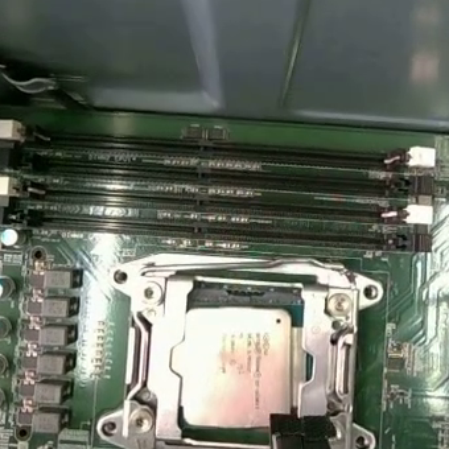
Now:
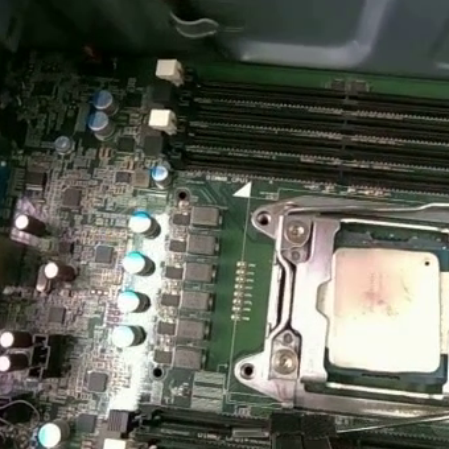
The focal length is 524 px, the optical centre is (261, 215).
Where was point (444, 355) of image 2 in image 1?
[294, 408]
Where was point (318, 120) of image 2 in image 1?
[173, 173]
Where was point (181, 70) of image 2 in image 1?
[22, 129]
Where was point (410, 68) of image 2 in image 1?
[266, 114]
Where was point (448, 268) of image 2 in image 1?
[299, 324]
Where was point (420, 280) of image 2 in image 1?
[272, 337]
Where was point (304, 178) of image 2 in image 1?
[161, 233]
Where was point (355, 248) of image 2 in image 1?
[208, 308]
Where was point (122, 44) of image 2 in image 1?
out of view
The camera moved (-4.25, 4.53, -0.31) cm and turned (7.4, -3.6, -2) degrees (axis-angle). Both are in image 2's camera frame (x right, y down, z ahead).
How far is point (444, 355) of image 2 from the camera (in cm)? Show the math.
Same point in image 1: (294, 408)
Lens distortion: small
With the camera's turn undone = (294, 408) rotated by (-7.4, 3.6, 2) degrees = (322, 492)
Shift in y = 492 - 355 = 137 px
Pixels from centre = 492 - 215 = 277 px
Depth = (focal length * move down - pixels from centre * move ahead) / shift = (524 * 4.53 - 277 * (-0.31)) / 137 = (2373.72 - (-85.87)) / 137 = 2459.59 / 137 = 18.0 cm
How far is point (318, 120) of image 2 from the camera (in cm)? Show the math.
Same point in image 1: (173, 173)
Lens distortion: small
With the camera's turn undone = (173, 173) rotated by (-7.4, 3.6, 2) degrees = (207, 238)
Shift in y = 238 - 120 = 118 px
Pixels from centre = 238 - 215 = 23 px
Depth = (focal length * move down - pixels from centre * move ahead) / shift = (524 * 4.53 - 23 * (-0.31)) / 118 = (2373.72 - (-7.13)) / 118 = 2380.85 / 118 = 20.2 cm
